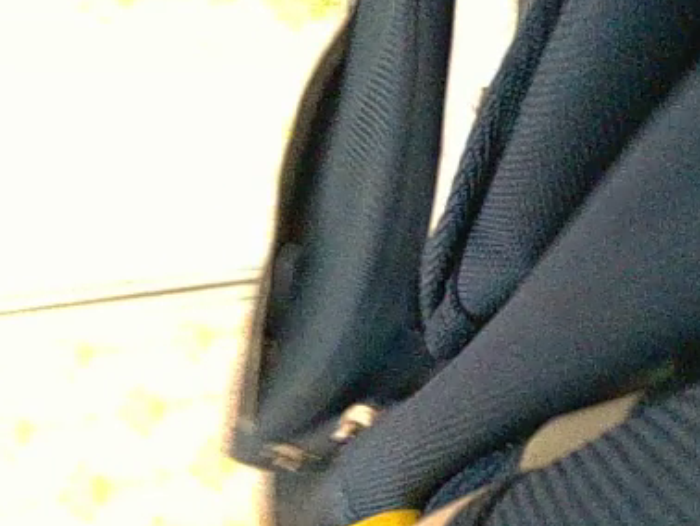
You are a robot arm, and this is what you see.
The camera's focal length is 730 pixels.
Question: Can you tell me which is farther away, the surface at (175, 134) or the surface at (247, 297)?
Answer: The surface at (247, 297).

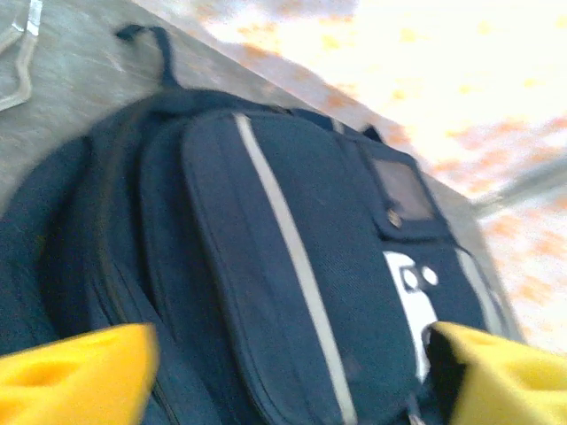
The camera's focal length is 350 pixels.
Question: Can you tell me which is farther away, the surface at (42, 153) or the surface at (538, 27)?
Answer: The surface at (538, 27).

